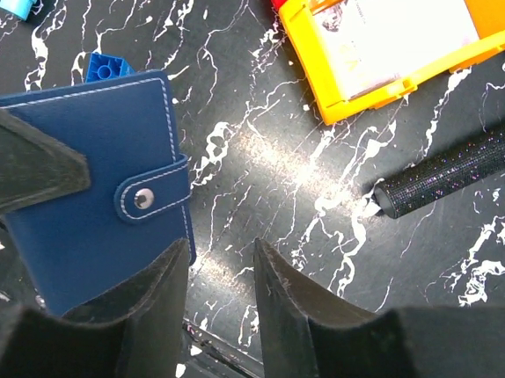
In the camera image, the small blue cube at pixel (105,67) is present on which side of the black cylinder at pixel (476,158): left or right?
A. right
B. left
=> B.
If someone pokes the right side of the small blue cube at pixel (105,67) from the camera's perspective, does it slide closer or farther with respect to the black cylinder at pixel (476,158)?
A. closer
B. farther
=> B.
